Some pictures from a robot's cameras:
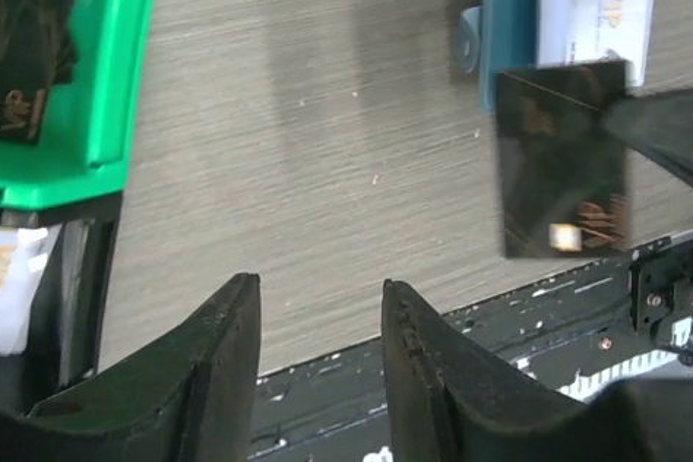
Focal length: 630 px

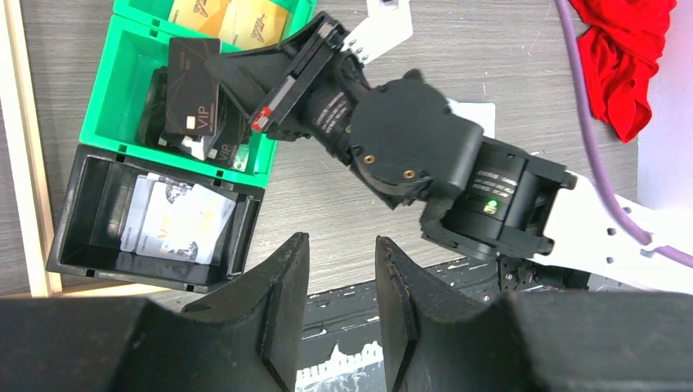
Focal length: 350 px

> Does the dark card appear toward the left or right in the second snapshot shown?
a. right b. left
b.
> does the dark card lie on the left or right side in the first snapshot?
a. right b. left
a.
